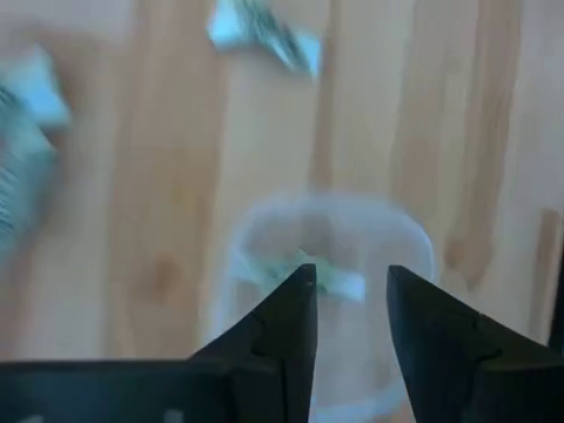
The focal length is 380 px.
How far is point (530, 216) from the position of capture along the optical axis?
0.230 m

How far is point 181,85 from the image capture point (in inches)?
6.78

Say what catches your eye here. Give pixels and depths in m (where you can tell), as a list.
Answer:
- pale green-and-white paper sachet [342, 283]: 0.199 m
- small clear plastic tub [411, 254]

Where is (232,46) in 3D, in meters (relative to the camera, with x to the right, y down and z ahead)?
(-0.022, -0.075, 0.176)

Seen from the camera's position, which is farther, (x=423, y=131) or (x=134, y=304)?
(x=423, y=131)

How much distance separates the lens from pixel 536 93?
0.223 meters

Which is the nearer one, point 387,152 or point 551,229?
point 387,152

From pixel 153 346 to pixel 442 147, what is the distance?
0.181 metres

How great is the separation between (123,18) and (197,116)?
4.8 centimetres

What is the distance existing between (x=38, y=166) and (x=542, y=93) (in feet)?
0.897

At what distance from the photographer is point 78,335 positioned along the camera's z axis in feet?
0.557

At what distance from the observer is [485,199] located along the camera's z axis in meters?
0.219

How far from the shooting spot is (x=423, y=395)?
0.077m

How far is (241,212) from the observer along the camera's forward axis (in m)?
0.183

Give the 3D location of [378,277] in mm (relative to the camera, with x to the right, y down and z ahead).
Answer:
(53, 36, 205)

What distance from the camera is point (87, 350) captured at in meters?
0.171

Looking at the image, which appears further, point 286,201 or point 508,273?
point 508,273

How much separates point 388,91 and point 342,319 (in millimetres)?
124
